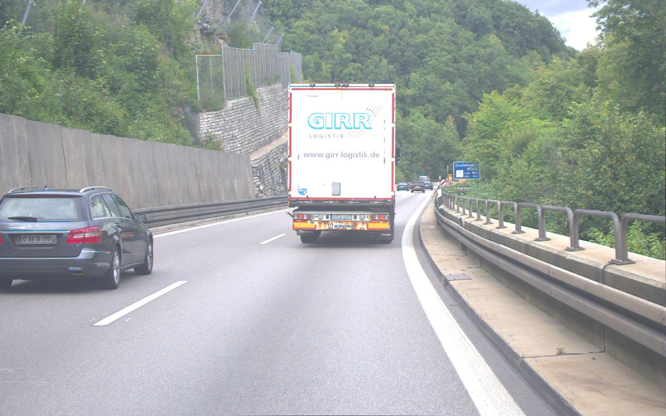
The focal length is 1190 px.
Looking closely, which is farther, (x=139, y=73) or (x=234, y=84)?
(x=234, y=84)

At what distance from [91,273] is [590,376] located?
8.26m

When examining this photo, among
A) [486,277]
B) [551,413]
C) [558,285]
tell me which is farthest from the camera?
[486,277]

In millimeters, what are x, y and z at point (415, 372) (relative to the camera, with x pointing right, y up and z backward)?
(703, -1389, -9860)

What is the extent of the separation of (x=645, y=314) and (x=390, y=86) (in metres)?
19.7

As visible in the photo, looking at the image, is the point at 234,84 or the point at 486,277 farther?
the point at 234,84

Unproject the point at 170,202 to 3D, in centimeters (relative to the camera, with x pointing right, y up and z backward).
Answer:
(-570, 5, -4226)

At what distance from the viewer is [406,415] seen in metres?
7.98

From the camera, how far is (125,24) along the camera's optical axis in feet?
208

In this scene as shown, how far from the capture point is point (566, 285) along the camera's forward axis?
10998 mm

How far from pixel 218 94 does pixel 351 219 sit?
3888 centimetres

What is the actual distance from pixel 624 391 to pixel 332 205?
19594 mm

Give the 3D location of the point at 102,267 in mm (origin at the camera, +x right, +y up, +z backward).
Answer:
(-3000, -830, -15600)

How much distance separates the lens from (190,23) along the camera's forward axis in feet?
236

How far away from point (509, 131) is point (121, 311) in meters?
62.6

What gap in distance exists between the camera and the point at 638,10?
69737mm

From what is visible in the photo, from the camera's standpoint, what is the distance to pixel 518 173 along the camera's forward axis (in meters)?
64.3

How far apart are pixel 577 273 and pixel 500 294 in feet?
13.8

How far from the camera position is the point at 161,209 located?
3858 cm

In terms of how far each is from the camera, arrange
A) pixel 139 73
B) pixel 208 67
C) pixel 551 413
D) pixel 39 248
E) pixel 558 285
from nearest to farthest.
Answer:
1. pixel 551 413
2. pixel 558 285
3. pixel 39 248
4. pixel 139 73
5. pixel 208 67

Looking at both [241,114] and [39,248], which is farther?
[241,114]

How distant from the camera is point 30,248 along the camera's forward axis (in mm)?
15268

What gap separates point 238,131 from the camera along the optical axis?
66121 mm
